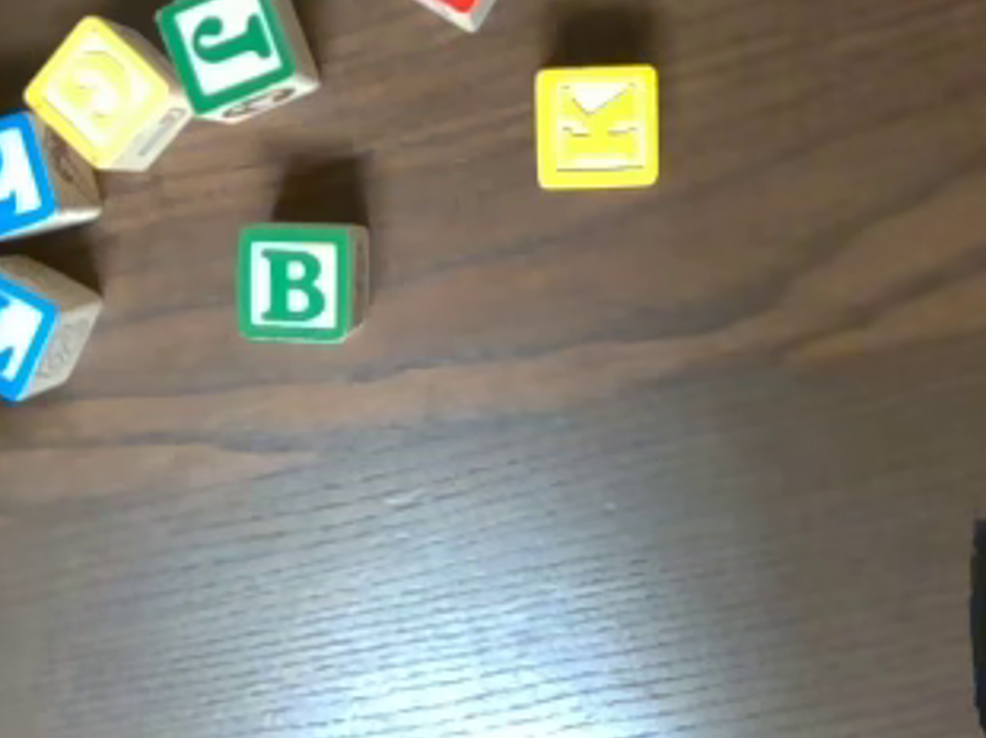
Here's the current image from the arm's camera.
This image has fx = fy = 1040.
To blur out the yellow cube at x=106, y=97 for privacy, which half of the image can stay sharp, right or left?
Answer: Right.
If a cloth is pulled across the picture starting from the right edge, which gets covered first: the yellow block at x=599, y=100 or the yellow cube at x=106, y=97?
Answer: The yellow block.
